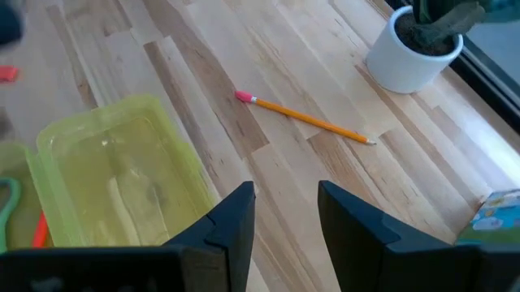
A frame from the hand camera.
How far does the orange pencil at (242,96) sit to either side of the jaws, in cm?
4.4 cm left
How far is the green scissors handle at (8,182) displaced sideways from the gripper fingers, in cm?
30.8 cm left
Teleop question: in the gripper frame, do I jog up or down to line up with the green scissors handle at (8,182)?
down
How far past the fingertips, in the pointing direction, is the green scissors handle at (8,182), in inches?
6.8 in
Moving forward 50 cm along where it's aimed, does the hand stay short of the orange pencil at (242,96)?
no
